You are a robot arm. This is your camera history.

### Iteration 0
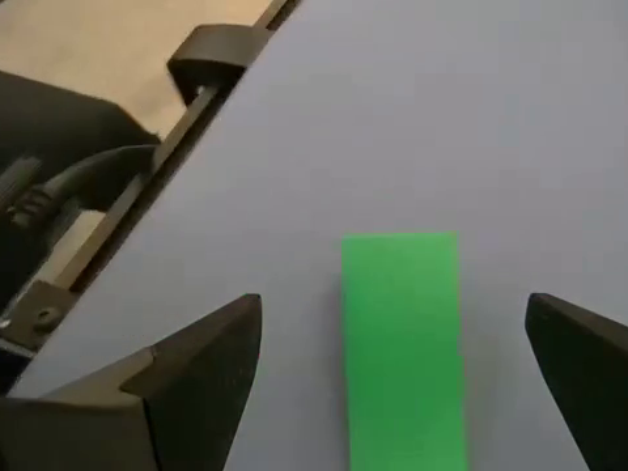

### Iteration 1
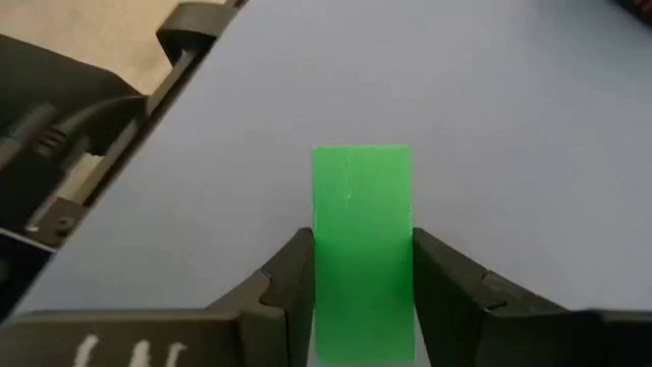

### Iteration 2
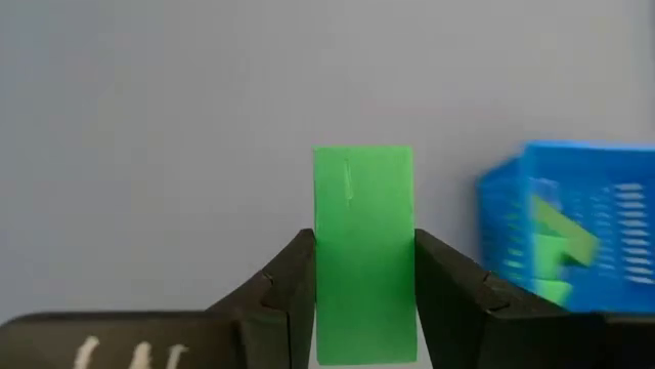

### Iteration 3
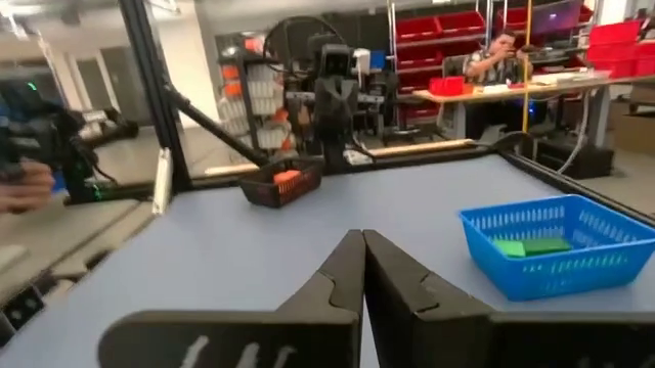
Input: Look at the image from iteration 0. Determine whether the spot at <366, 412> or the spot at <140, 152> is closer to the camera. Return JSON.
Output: {"estimate": "spot at <366, 412>"}
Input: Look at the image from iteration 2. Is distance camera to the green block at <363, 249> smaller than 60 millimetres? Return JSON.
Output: {"estimate": false}
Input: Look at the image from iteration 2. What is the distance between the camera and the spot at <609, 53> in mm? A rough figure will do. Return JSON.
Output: {"estimate_mm": 278}
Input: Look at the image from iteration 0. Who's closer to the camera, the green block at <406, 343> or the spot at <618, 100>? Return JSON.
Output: {"estimate": "green block at <406, 343>"}
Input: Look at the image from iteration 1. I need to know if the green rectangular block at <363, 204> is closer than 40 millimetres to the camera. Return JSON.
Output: {"estimate": false}
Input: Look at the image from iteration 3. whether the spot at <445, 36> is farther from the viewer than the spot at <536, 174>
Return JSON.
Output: {"estimate": true}
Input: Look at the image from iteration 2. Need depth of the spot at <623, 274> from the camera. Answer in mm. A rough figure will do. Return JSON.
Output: {"estimate_mm": 251}
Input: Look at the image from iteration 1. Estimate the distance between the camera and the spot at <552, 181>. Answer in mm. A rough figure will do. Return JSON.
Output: {"estimate_mm": 149}
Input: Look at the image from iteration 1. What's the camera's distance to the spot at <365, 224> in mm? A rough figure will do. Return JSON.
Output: {"estimate_mm": 96}
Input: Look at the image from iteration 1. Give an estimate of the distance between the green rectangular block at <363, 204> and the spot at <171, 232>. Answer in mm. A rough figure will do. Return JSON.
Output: {"estimate_mm": 80}
